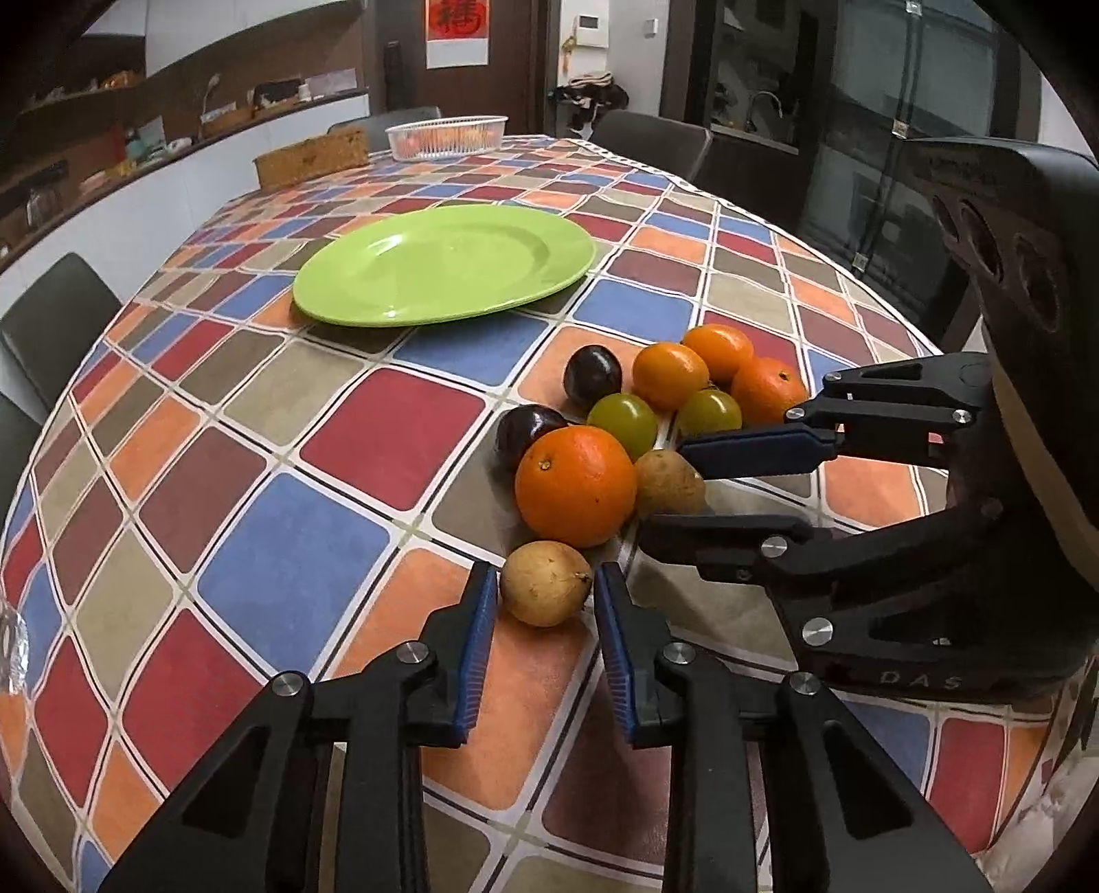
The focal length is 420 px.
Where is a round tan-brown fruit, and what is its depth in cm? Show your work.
Location: (545, 582)
Edges: (546, 540), (546, 628)
Span in the image = 628 - 540 = 88 px
Physical span ≈ 2.6 cm
Distance = focal length · physical span / span in the image = 420 · 2.6 / 88 = 12.4 cm
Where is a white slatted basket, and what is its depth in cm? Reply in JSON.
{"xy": [446, 135], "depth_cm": 62.4}
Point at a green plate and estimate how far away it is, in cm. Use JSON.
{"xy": [439, 264], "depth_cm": 28.5}
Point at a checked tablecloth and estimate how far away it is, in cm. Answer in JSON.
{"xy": [289, 549], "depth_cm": 14.1}
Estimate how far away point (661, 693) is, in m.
0.071
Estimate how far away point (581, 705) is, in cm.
11.3
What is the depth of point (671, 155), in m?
0.589
